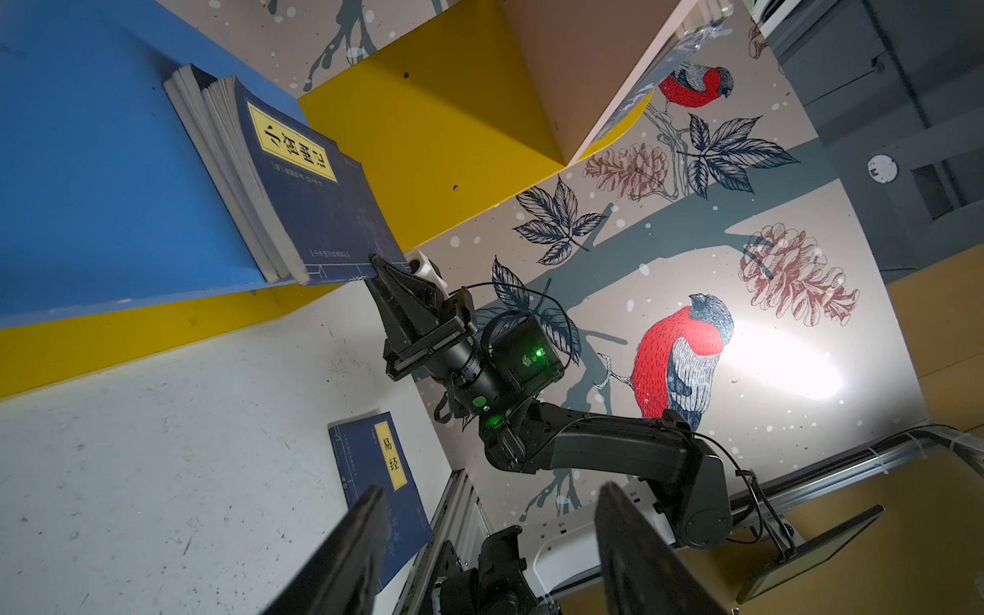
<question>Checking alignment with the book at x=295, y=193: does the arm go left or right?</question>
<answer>Left.</answer>
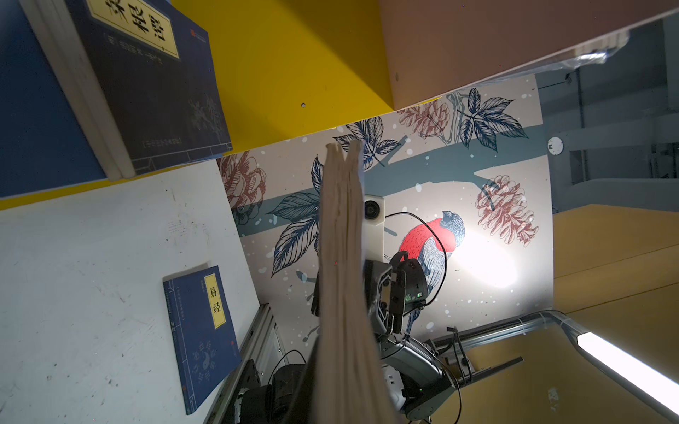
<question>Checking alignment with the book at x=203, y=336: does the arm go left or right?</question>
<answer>Left.</answer>
